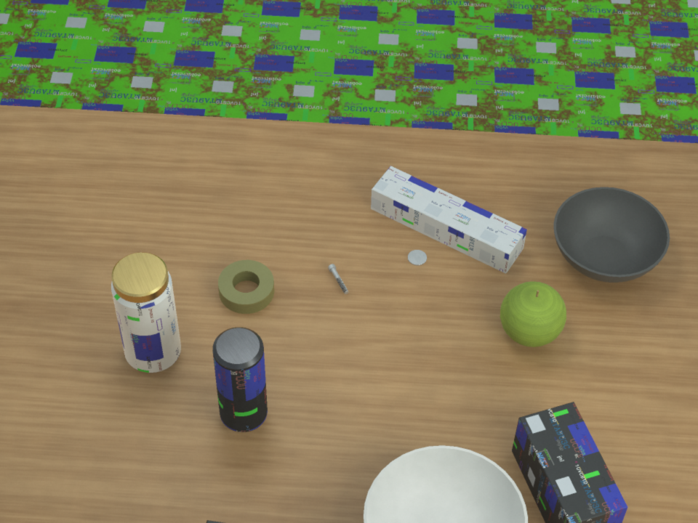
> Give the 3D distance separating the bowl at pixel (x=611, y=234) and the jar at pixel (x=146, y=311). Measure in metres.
0.59 m
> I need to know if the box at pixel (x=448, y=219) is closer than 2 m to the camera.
yes
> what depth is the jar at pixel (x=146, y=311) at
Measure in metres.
1.47 m
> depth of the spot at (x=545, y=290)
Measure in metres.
1.56 m
